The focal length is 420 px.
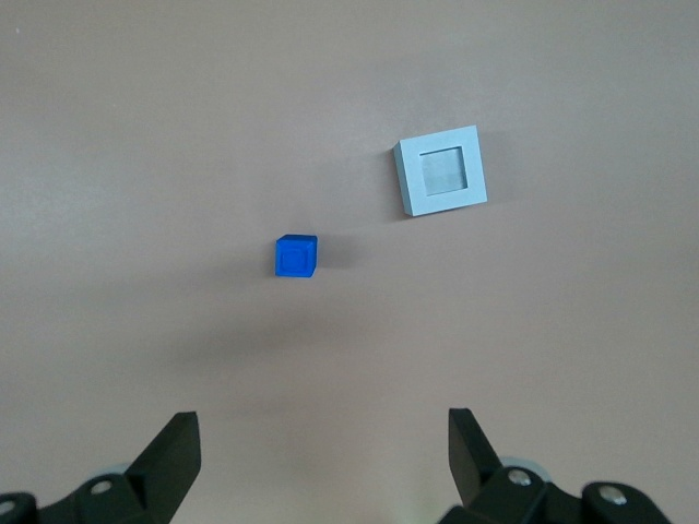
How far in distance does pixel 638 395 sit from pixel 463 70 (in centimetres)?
54.3

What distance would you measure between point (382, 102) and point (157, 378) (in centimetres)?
50.8

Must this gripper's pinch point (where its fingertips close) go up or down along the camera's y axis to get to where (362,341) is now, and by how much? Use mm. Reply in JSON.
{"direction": "down", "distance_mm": 61}

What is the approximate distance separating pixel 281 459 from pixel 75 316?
367 millimetres

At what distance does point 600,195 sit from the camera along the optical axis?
0.581 m

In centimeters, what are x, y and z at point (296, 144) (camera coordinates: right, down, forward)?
(-7.8, -15.9, 56.6)

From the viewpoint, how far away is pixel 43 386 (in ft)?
2.025

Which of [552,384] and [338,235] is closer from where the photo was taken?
[338,235]

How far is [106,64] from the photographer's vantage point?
21.51 inches

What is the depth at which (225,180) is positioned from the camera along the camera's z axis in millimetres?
572

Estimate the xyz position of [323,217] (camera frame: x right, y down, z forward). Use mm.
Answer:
(-42, -62, 582)

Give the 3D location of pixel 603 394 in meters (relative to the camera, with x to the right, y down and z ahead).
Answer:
(0.375, 0.199, 0.629)

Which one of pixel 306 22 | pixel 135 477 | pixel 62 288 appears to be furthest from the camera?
pixel 62 288

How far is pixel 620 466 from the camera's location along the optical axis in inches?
25.52

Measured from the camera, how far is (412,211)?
1.651ft

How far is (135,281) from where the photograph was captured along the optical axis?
59.3 centimetres

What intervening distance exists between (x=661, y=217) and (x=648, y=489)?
1.401 feet

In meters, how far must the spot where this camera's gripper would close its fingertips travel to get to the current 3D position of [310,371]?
0.478

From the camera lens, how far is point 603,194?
581 millimetres

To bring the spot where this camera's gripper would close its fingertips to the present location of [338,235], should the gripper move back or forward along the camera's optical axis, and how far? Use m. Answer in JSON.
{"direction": "forward", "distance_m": 0.431}

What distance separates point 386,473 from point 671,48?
28.25 inches

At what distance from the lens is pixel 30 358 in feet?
2.001

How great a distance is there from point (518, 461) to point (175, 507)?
0.647 m

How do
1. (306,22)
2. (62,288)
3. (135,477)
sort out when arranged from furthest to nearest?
1. (62,288)
2. (306,22)
3. (135,477)

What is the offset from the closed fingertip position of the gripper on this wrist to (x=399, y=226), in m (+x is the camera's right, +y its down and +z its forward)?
(0.072, -0.103, 0.430)

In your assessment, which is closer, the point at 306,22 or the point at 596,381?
the point at 306,22

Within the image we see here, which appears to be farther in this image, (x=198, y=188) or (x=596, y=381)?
(x=596, y=381)
